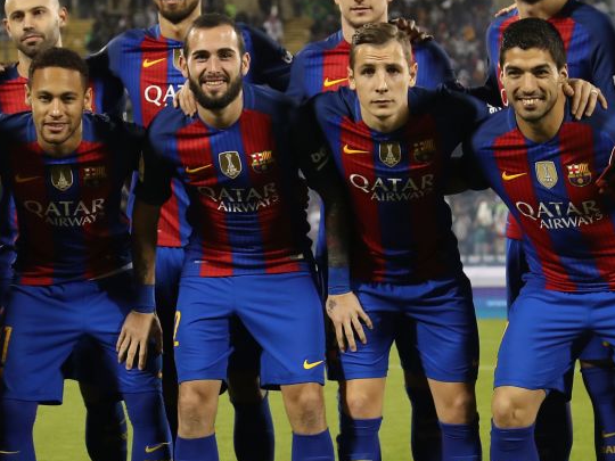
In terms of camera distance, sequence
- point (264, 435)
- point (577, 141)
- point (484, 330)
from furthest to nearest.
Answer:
point (484, 330) > point (264, 435) > point (577, 141)

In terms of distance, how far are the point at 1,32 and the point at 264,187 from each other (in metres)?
26.6

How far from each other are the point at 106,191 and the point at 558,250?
174 centimetres

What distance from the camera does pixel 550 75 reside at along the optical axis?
4.78 meters

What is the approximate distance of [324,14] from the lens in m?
32.5

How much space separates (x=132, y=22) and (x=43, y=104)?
87.1 feet

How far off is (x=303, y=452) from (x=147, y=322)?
2.56 ft

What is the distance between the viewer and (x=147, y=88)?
19.7ft

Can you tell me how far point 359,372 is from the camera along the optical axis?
17.0 ft

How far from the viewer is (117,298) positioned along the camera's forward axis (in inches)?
212

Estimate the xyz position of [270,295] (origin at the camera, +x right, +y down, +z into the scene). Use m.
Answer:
(-0.14, 0.24, 5.13)

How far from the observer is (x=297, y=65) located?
582 cm

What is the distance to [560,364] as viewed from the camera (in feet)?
16.2

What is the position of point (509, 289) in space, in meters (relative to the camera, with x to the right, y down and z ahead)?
(0.82, 0.24, 5.60)

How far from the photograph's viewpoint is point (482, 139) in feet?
16.6

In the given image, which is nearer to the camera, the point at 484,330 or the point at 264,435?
the point at 264,435

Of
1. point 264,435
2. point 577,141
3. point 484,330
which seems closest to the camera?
point 577,141

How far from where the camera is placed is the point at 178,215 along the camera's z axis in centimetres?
577

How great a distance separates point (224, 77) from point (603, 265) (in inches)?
60.0

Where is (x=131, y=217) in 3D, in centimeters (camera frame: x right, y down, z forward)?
(-69, -5, 544)

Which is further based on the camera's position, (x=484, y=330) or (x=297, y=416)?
(x=484, y=330)

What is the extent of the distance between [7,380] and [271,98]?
1477mm

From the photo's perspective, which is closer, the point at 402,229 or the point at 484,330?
the point at 402,229
